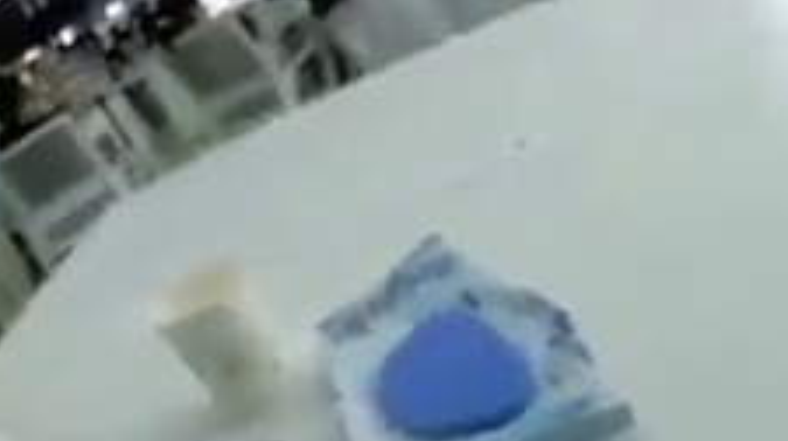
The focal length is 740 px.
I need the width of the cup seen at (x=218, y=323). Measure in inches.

2.3 inches

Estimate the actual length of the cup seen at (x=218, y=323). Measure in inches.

3.6 inches

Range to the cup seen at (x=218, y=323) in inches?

17.0 inches

